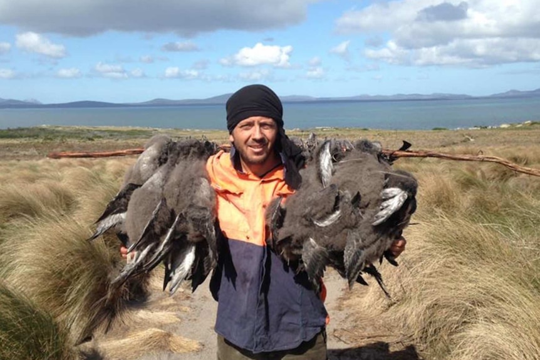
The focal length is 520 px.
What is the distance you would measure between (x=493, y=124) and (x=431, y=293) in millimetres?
81222

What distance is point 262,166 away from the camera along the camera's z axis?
255 cm

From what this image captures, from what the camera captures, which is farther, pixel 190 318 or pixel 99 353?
pixel 190 318

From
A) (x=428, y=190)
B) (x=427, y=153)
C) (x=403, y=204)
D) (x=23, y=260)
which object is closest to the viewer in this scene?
(x=403, y=204)

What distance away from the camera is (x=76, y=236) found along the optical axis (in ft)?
18.6

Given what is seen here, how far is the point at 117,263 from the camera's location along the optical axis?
5.90 m

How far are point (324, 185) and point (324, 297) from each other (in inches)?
25.9

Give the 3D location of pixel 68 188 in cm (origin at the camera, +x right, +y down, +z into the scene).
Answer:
(-384, 16, 987)

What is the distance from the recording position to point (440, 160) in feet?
47.5

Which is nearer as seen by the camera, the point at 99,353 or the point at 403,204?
the point at 403,204

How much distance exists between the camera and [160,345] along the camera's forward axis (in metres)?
4.78

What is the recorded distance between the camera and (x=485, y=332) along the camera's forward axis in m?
3.55

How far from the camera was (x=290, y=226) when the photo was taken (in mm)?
2412

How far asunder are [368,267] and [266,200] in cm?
62

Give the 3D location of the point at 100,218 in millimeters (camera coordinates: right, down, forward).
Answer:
(-920, 211, 2809)

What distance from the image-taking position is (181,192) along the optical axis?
8.29ft

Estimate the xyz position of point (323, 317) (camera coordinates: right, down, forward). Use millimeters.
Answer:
(275, 704, 2656)

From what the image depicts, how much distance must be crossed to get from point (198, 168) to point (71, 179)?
918 centimetres

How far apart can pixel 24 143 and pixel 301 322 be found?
151ft

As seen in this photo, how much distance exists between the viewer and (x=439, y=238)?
5.22 metres

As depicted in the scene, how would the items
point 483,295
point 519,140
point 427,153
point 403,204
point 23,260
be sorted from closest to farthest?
point 403,204 → point 427,153 → point 483,295 → point 23,260 → point 519,140

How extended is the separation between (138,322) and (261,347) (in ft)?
10.4

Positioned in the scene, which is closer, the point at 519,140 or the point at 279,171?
the point at 279,171
